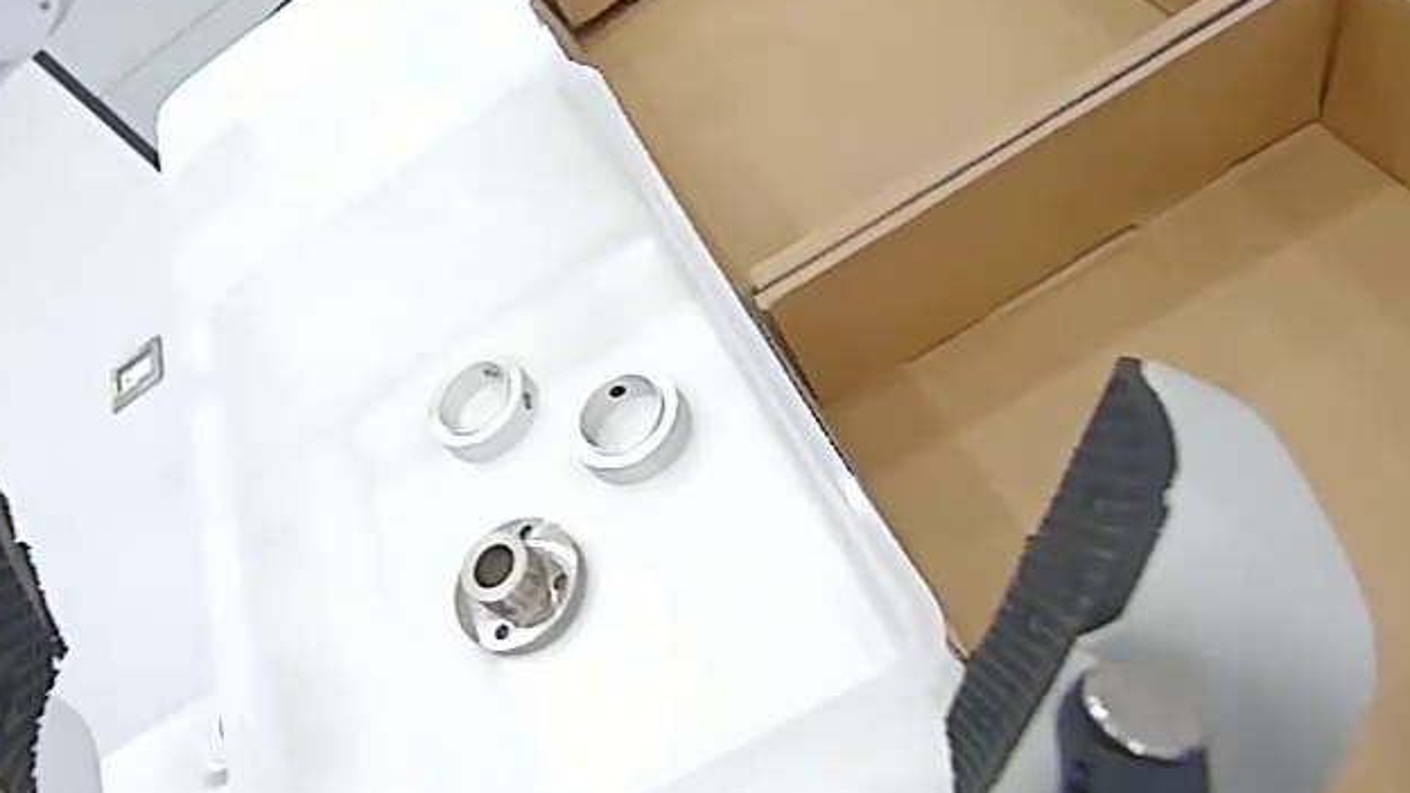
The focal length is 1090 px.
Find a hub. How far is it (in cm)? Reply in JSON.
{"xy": [516, 581], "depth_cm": 40.7}
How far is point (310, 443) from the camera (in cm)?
54.2
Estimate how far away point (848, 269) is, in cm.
36.1
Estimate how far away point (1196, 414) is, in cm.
9.2
